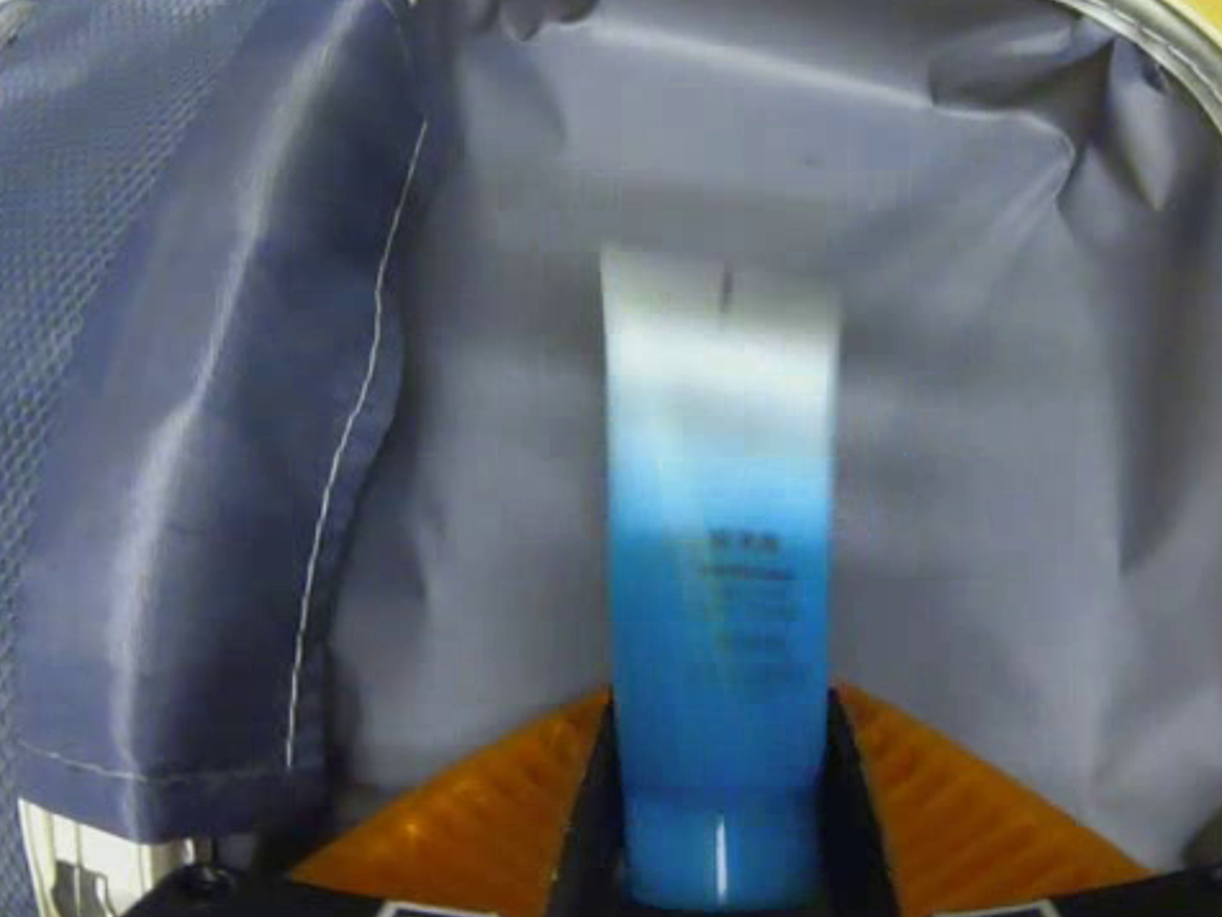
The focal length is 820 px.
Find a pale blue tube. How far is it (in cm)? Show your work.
Position in the image: (761, 504)
Endpoints: (609, 577), (825, 577)
Span in the image = 825 - 609 = 216 px
Actual span ~ 3.6 cm
Distance = focal length * actual span / span in the image = 820 * 3.6 / 216 = 13.7 cm
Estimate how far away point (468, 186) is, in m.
0.180
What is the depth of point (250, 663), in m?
0.095
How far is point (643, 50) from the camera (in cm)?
20.3
